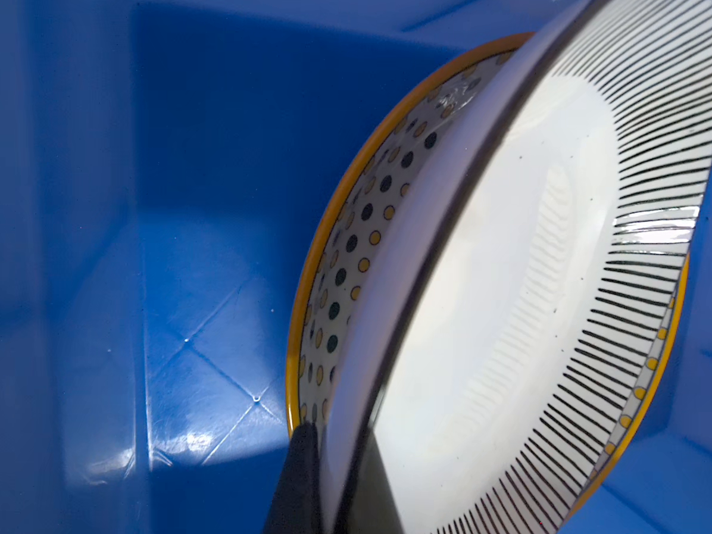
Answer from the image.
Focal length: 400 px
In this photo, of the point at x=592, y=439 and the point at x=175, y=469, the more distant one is the point at x=592, y=439.
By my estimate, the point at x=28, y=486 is 4.9 centimetres from the camera.
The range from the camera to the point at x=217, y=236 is 14.0 centimetres.
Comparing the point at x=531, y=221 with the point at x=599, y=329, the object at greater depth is the point at x=599, y=329.
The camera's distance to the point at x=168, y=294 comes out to 13.7 centimetres.
